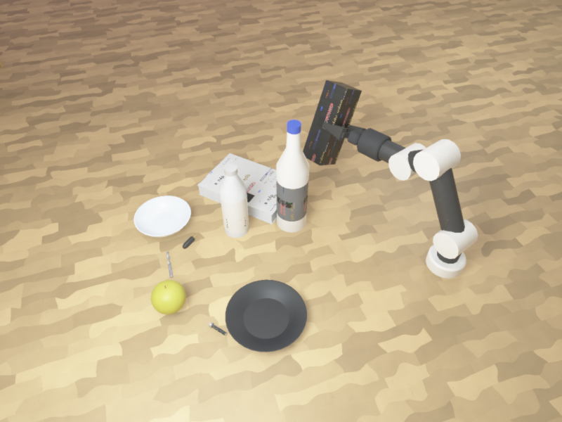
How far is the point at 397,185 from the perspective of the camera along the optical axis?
122.9 centimetres

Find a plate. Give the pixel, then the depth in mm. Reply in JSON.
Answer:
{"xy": [265, 316], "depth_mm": 933}

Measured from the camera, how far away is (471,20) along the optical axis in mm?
2018

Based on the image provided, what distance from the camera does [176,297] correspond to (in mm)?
904

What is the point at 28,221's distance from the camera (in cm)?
113.0

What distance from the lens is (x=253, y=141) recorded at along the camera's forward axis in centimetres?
137.2

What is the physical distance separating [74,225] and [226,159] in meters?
0.438

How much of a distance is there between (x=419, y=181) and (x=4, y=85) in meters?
1.506

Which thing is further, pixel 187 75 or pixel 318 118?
pixel 187 75

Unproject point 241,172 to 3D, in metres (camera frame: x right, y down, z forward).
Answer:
(-0.110, -0.106, 1.212)

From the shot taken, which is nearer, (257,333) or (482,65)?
(257,333)

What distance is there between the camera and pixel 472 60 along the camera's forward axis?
1.746m

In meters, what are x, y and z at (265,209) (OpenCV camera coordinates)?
(-0.040, -0.004, 1.113)

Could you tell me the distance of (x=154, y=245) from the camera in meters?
1.073

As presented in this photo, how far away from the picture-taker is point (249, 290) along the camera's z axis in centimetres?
96.5

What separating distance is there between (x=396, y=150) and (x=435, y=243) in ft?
0.751

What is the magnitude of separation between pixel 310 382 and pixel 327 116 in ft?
2.069

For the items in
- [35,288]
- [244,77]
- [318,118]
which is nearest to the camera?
[35,288]
